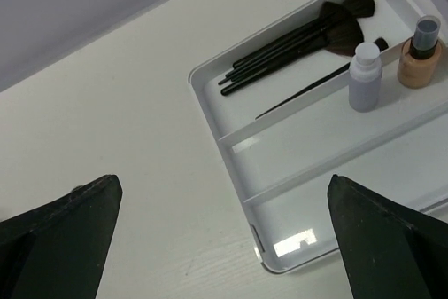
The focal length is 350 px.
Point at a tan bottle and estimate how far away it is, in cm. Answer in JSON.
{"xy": [422, 51], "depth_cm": 32.3}
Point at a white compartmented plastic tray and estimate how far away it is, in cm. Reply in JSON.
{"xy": [432, 143], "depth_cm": 35.7}
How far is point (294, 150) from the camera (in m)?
0.406
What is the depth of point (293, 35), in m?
0.438
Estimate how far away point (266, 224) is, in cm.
39.0
